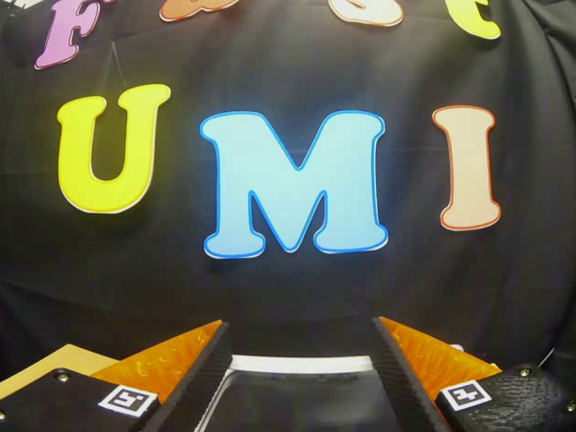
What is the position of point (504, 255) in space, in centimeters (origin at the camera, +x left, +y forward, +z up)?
(-50.1, 54.5, -11.4)

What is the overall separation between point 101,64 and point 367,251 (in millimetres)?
753

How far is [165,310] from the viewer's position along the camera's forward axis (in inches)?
21.51

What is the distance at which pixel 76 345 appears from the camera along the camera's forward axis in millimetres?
556

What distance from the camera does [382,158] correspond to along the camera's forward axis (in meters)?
0.521

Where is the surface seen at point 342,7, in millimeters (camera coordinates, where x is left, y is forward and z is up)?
(-115, 490, 524)

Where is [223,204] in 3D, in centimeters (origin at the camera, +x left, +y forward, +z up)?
(11.6, 52.0, 2.2)

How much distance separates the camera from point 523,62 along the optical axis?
18.82 inches

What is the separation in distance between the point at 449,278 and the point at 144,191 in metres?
0.658

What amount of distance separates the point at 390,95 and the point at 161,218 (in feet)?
1.717

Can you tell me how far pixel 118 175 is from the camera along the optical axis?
0.523 m

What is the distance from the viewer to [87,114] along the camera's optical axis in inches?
19.69

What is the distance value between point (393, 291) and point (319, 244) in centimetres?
19.6

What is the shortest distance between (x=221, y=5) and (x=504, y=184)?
79.4 cm

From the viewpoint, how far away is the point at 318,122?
515mm

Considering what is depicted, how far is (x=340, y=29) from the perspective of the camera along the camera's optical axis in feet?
1.630

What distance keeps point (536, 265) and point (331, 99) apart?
0.674 meters

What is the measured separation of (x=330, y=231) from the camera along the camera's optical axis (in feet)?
1.731
